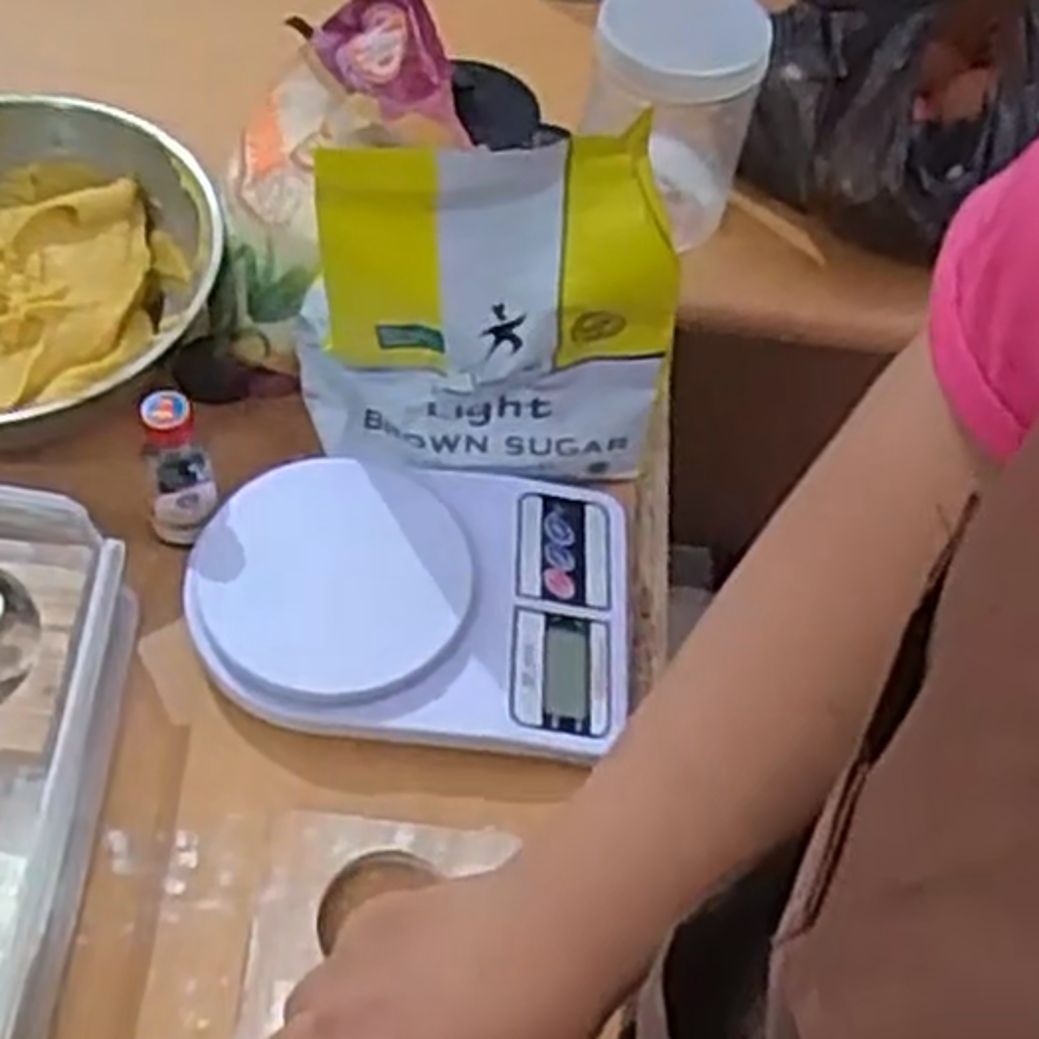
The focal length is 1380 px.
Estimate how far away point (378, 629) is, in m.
0.62
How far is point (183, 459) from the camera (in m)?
0.63
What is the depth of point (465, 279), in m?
0.60
